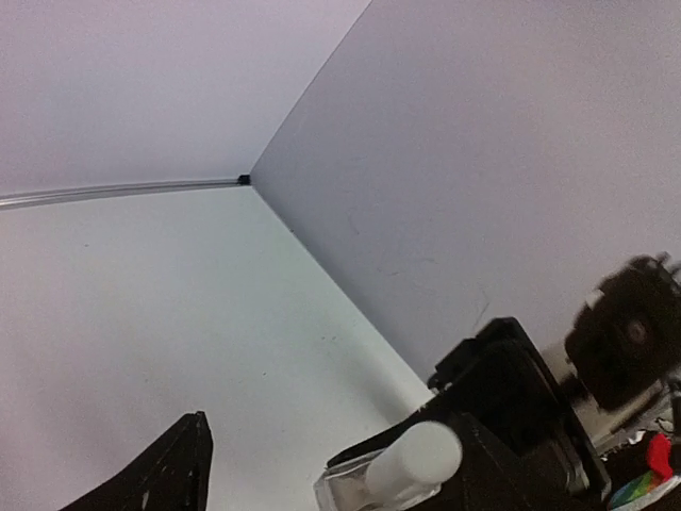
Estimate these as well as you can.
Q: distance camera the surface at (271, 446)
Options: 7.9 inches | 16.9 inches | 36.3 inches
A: 16.9 inches
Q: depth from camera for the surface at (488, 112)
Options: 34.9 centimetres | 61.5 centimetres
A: 61.5 centimetres
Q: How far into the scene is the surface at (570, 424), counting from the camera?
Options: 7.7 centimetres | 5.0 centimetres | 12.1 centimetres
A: 12.1 centimetres
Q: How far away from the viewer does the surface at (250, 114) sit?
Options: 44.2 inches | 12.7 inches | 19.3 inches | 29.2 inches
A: 29.2 inches
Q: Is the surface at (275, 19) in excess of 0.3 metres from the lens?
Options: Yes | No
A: Yes
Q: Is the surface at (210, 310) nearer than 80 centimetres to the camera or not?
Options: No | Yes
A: Yes
